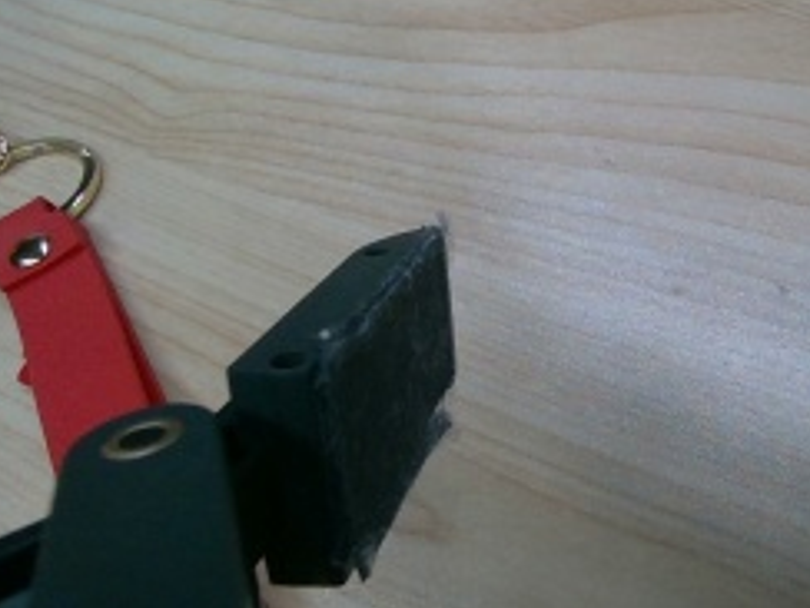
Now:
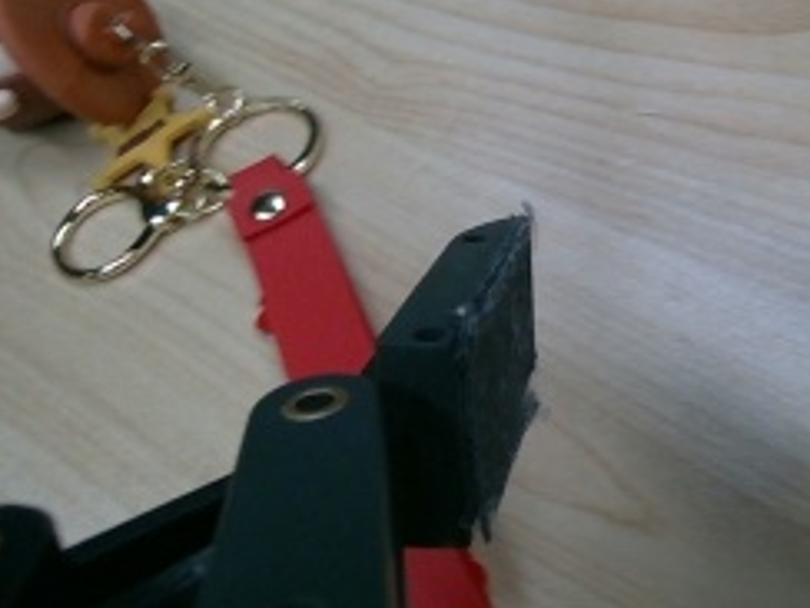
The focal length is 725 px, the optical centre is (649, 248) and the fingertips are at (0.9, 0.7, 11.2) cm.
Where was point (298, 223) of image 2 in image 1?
[66, 266]
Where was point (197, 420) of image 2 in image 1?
out of view
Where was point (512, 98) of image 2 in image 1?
[303, 116]
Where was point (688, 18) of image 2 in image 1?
[483, 21]
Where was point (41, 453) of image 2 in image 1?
out of view
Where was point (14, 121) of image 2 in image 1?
out of view
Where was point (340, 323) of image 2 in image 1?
[114, 366]
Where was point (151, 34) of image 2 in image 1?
out of view
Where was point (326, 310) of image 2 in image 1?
[99, 353]
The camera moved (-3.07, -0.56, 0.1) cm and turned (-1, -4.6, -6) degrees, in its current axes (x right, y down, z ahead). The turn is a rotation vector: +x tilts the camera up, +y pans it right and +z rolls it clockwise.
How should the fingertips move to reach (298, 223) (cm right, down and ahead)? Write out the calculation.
Match in image 1: (66, 266)
Lens distortion: small
Corrected for the turn = (66, 266) rotated by (1, 4.6, 6) degrees = (158, 198)
Parallax in x = 158 − 298 = -140 px
Pixels from centre = 158 − 649 = -491 px
Depth = (focal length × move right − pixels from centre × move ahead) ÷ parallax = (725 × (-3.07) − (-491) × 0.1) ÷ (-140) = (-2225.75 − (-49.1)) ÷ (-140) = -2176.65 ÷ (-140) = 15.5 cm
Right of the camera = (x − centre x) × depth ÷ focal length = (298 − 649) × 15.5 ÷ 725 = -7.5 cm
Down from the camera = (y − centre y) × depth ÷ focal length = (223 − 248) × 15.5 ÷ 725 = -0.5 cm
Offset = (right, down, depth) − fingertips = (-7.5, -0.5, 15.5) − (0.9, 0.7, 11.2) = (-8.4, -1.2, 4.3) cm
Would the fingertips close on that exact spot? no
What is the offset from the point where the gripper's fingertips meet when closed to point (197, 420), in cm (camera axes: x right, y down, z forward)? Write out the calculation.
Match in image 1: out of view, so can't triangulate
Estimated depth ≈ 13.9 cm
Right of the camera = (x − centre x) × depth ÷ focal length = (197 − 649) × 13.9 ÷ 725 = -8.7 cm
Down from the camera = (y − centre y) × depth ÷ focal length = (420 − 248) × 13.9 ÷ 725 = 3.3 cm
Offset = (right, down, depth) − fingertips = (-8.7, 3.3, 13.9) − (0.9, 0.7, 11.2) = (-9.6, 2.6, 2.7) cm
Would the fingertips close on that exact spot? no
